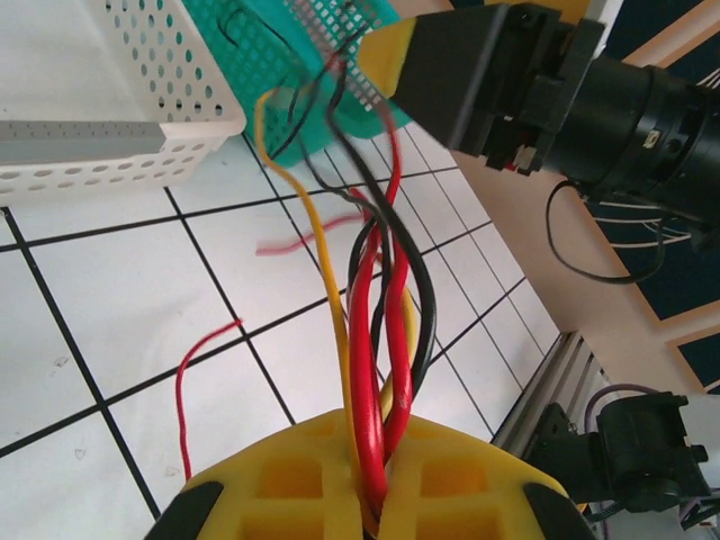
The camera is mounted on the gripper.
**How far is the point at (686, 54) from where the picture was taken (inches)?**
22.1

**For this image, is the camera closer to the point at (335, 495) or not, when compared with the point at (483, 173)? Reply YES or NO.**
YES.

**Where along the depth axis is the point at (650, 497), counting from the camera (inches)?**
14.5

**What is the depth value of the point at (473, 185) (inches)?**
29.7

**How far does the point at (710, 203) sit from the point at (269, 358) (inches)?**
10.6

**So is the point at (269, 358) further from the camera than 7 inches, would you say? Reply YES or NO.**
YES.

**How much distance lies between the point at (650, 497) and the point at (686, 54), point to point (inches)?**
21.0

